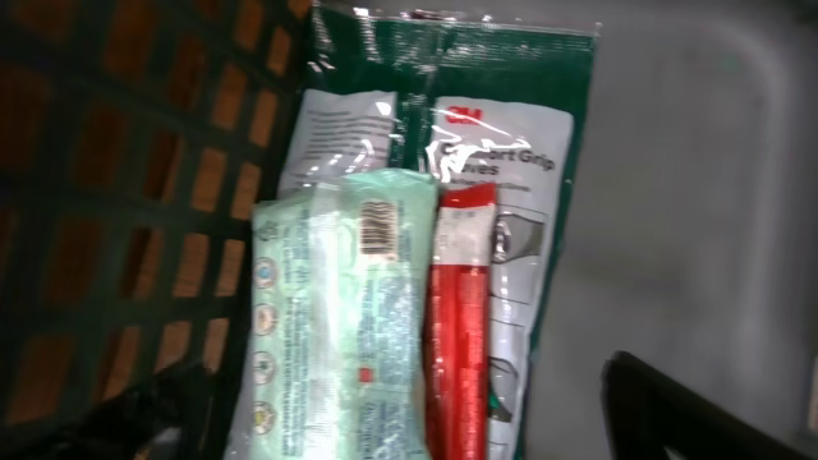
Right or left: which way to slide the gripper toward the package at <455, 344>? Answer: Right.
I need to point straight at the barcode. How much left/right, how much up/down? Answer: Left by 1.2 centimeters and up by 0.6 centimeters.
Q: Based on the wrist camera image, which vertical direction must the end effector shift to point directly at the green packet at <330, 406>? Answer: Down.
Along the approach vector, what's the offset from the TCP to the package at <455, 344>? Answer: 5.5 centimeters.
Is the gripper going to be short of the green packet at <330, 406> even after moving 9 centimeters in the direction it points? Reply YES or NO. Answer: NO.
Is the green packet at <330, 406> positioned to the left or right of the gripper in this frame? Answer: Left.
Distance from the jaw tips to the barcode along the approach axis? Answer: 8.3 centimeters.
